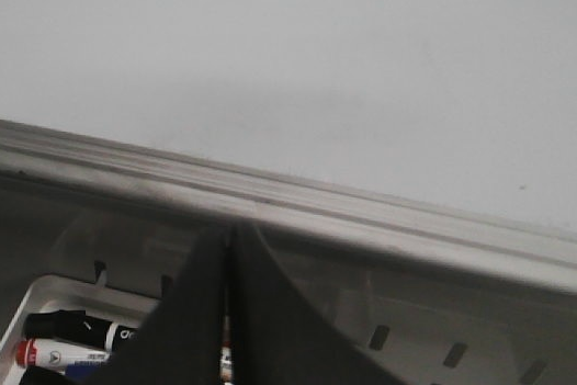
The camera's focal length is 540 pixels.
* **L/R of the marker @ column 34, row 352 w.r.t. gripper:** left
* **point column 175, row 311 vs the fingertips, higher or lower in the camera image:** lower
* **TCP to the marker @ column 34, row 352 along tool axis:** 13 centimeters
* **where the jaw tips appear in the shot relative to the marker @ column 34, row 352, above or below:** above
